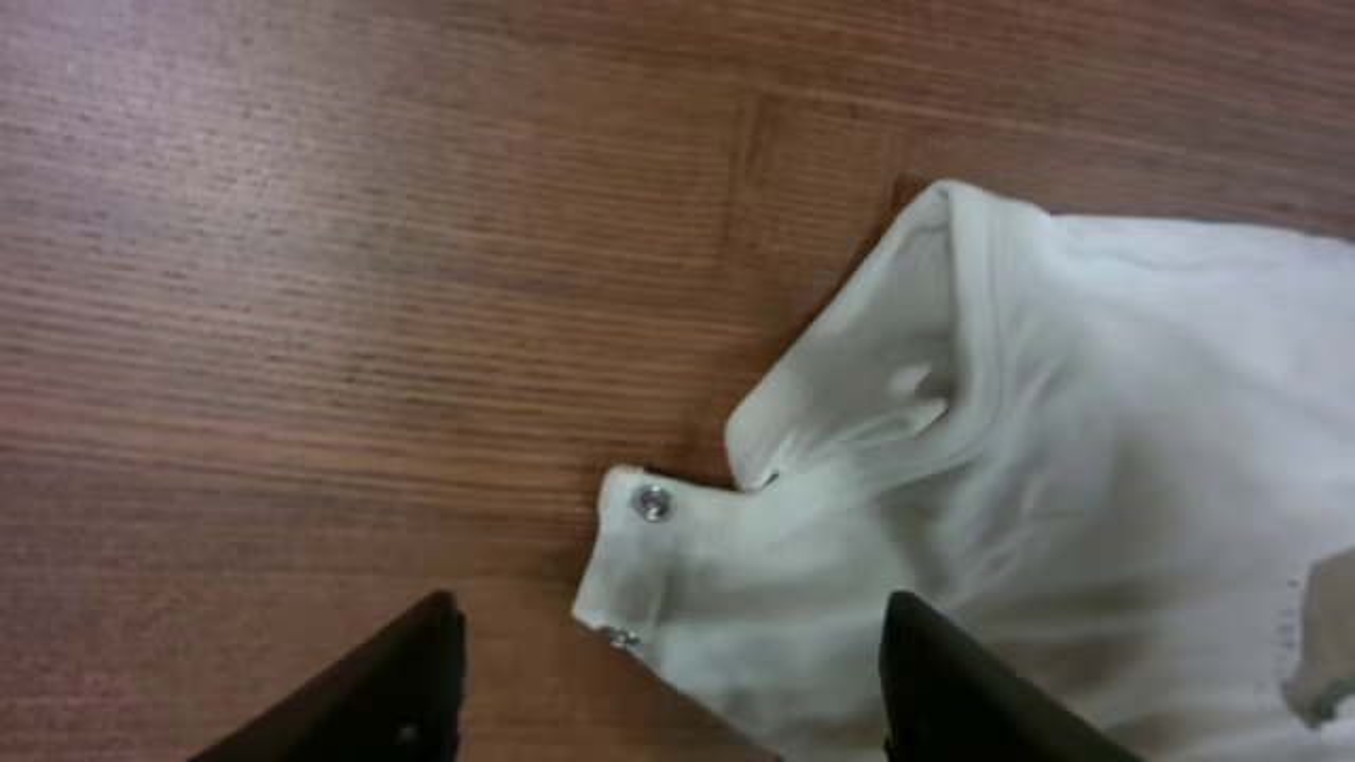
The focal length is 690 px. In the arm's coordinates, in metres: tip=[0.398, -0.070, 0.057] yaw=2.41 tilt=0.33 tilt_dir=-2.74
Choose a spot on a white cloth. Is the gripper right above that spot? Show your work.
White cloth: pixel (1042, 437)
Spot straight below the gripper: (632, 478)
Offset right in the picture ≈ 0.107 m
Offset up in the picture ≈ 0.008 m
Picture right, in the arm's axes = (cos(yaw), sin(yaw)) = (cos(2.41), sin(2.41)) = (-0.744, 0.668)
Picture up, in the arm's axes = (-sin(yaw), cos(yaw)) = (-0.668, -0.744)
Move = offset right × picture right + offset up × picture up = 0.107 × (-0.744, 0.668) + 0.008 × (-0.668, -0.744) = (-0.085, 0.066) m
New position = tip + move = (0.398, -0.070) + (-0.085, 0.066) = (0.313, -0.004) m
Length of the move = √((-0.085)² + 0.066²) = 0.108 m
Lined up (within 0.02 m)? 0.108 ≥ 0.02, so no
